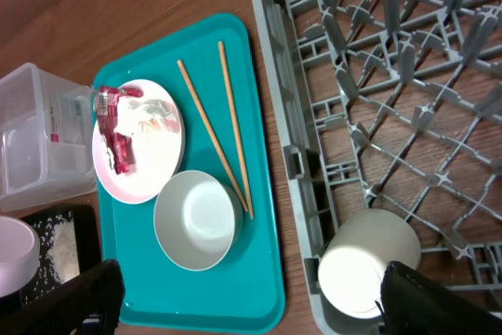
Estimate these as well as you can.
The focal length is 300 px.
### whats the distance to the white cup located at column 364, row 265 from the gripper fingers
Something like 149 millimetres.

